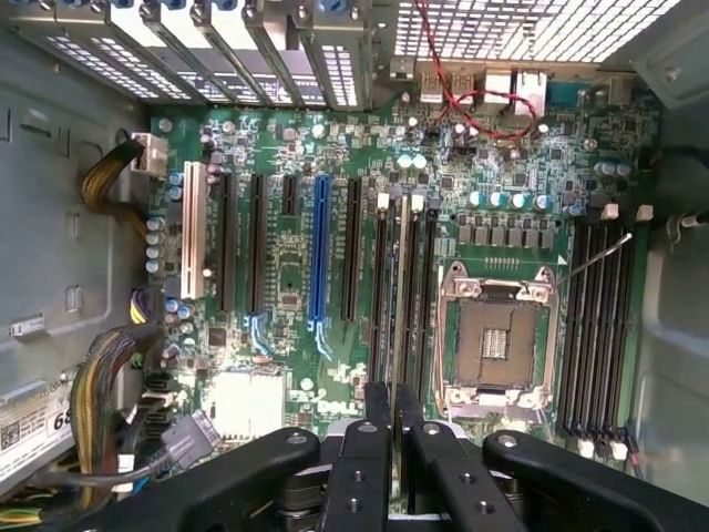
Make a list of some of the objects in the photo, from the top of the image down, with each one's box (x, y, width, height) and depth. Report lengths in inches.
red wire: [415, 0, 122, 140]; 10.1 in
green computer motherboard: [145, 83, 514, 365]; 11.0 in
black yellow cable bundle: [81, 140, 66, 98]; 8.4 in
white PCI slot: [181, 162, 27, 137]; 10.4 in
black RAM slot: [247, 174, 21, 142]; 10.6 in
blue PCI slot: [308, 174, 24, 185]; 10.6 in
black RAM slot: [216, 175, 22, 138]; 10.6 in
black RAM slot: [281, 175, 18, 41]; 10.6 in
black RAM slot: [341, 178, 21, 143]; 10.9 in
black RAM slot: [412, 209, 27, 192]; 11.0 in
black RAM slot: [368, 211, 21, 170]; 11.0 in
black RAM slot: [399, 213, 21, 169]; 10.8 in
black PCI slot: [557, 222, 78, 217]; 10.8 in
black yellow cable bundle: [130, 289, 20, 36]; 9.8 in

